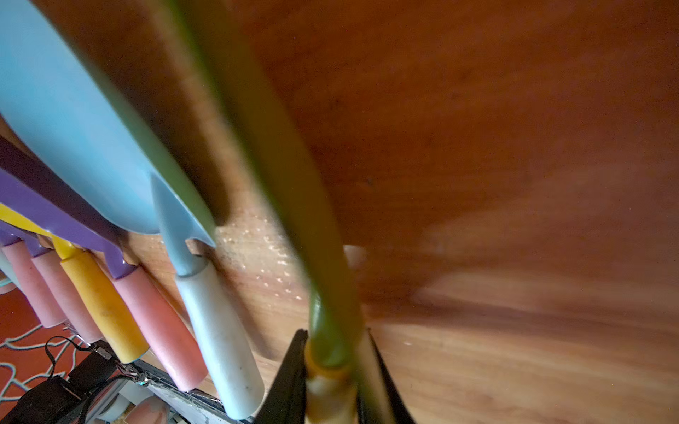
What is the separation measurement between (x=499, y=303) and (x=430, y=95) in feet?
0.196

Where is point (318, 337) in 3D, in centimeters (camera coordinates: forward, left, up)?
(7.9, 0.5, -4.0)

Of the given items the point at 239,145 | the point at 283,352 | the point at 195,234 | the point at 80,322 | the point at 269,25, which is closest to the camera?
the point at 269,25

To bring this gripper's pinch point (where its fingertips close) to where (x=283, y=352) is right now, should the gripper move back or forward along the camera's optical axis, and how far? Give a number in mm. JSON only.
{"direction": "forward", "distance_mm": 60}

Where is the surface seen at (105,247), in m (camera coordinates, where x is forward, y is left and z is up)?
(0.162, 0.155, -0.026)

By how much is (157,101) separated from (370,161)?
7.2cm

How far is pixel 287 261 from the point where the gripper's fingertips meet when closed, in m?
0.035

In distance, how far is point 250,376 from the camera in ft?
0.490

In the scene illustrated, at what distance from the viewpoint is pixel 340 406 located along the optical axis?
75 mm

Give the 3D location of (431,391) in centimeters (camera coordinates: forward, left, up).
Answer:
(10.8, -4.5, -7.8)

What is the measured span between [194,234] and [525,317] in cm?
12.6

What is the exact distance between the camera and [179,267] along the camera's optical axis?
113mm

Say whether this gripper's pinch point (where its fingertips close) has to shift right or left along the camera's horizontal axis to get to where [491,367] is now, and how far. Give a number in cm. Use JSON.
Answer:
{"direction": "right", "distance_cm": 5.6}

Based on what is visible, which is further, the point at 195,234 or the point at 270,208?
the point at 195,234

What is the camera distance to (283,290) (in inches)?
4.46

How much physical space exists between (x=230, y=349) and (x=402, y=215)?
0.420 ft

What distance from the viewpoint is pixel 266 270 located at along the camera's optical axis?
11.0 cm

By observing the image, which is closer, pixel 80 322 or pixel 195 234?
pixel 195 234

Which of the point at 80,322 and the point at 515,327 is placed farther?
the point at 80,322

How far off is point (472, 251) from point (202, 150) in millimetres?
90

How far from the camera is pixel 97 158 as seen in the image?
0.096 m

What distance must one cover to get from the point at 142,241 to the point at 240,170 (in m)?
0.115

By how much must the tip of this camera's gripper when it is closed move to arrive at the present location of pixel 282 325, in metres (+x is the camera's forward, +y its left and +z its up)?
(0.040, 0.029, -0.012)

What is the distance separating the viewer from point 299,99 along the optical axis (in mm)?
60

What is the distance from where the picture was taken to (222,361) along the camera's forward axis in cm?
13.7

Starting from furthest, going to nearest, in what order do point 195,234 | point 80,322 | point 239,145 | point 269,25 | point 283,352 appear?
point 80,322 > point 283,352 > point 195,234 > point 239,145 > point 269,25

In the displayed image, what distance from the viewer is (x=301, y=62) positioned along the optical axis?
2.19 inches
